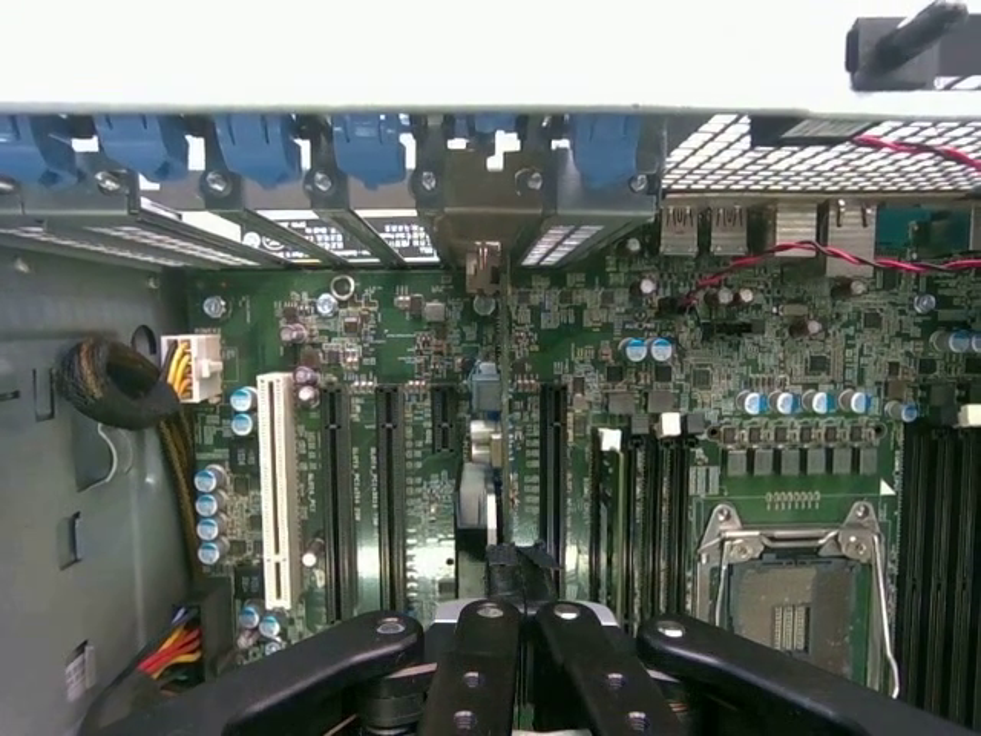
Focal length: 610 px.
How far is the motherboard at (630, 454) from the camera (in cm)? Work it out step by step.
Real size ≈ 27.3 cm
Endpoints: (197, 434), (903, 467)
Size in the image = √((903 − 197)² + (467 − 434)²) = 707 px
Distance = focal length × real size / size in the image = 610 × 27.3 / 707 = 23.6 cm
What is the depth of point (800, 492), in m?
0.235
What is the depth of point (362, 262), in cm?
21.5
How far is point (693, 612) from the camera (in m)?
0.235
